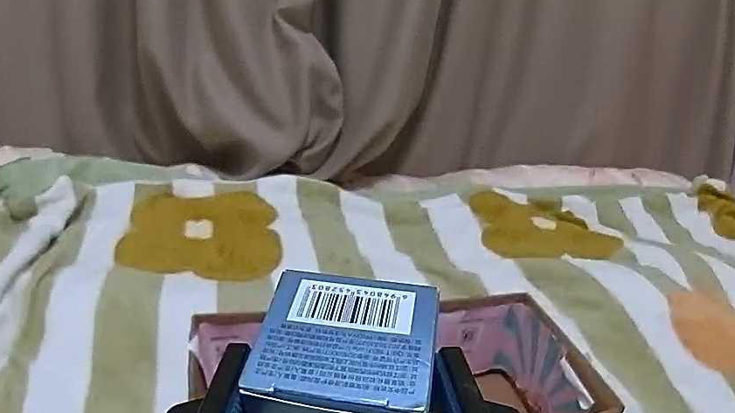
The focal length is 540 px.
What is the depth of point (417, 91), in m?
1.043
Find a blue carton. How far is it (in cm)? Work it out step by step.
Pixel: (336, 376)
Edge pixels: (244, 367), (429, 389)
Apparent span = √((429 - 244)² + (389 - 367)²) = 186 px
True span ≈ 3.5 cm
Depth = focal length · true span / apparent span = 540 · 3.5 / 186 = 10.2 cm
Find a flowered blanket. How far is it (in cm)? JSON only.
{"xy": [2, 321], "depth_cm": 52.8}
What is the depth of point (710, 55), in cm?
113.2
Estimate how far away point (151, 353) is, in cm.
52.8
